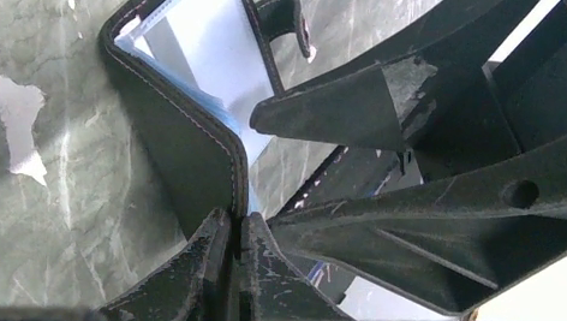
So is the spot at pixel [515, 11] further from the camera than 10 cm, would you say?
Yes.
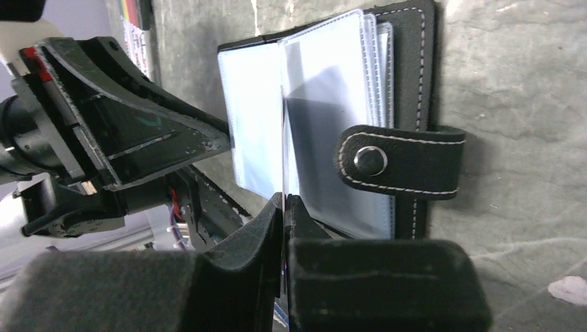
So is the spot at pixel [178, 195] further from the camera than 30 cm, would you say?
Yes.
